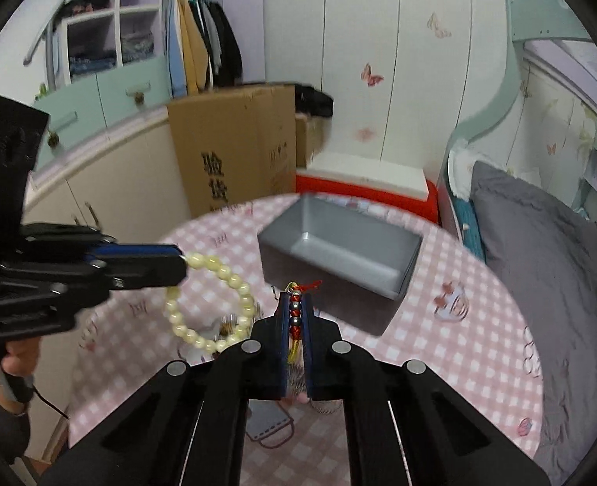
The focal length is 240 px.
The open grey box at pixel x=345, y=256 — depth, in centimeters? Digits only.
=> 29.4
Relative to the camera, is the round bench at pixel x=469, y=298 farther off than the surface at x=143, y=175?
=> No
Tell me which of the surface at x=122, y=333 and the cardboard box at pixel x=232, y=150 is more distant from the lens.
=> cardboard box at pixel x=232, y=150
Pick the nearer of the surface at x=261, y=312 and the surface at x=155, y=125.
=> surface at x=261, y=312
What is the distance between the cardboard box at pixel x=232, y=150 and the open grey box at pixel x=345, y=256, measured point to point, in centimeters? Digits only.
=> 68.2
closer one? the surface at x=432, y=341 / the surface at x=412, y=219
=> surface at x=432, y=341
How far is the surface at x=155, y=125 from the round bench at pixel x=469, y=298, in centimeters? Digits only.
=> 109.8
